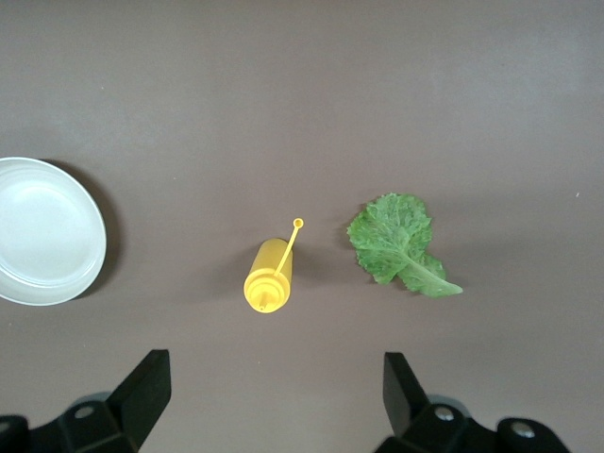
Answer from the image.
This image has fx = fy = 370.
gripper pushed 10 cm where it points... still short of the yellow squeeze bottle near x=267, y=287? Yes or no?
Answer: Yes.
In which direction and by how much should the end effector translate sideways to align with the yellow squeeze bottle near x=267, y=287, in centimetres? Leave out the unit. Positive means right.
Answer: -2.4
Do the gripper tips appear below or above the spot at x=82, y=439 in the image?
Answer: Above.
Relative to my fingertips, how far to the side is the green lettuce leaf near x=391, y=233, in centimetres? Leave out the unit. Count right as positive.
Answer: 12.9
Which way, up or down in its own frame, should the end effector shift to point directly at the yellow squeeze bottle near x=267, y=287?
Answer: down
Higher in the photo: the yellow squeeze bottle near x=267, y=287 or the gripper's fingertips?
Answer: The yellow squeeze bottle near x=267, y=287.
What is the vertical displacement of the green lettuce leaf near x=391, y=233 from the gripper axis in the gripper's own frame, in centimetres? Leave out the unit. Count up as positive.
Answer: 1.5
